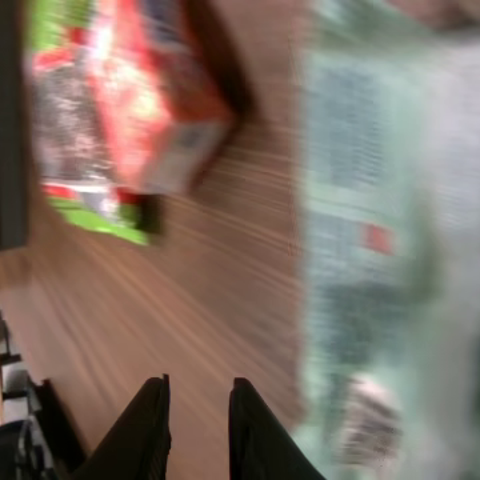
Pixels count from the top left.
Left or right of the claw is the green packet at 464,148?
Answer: right
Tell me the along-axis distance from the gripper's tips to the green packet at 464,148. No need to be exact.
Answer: 0.02 m
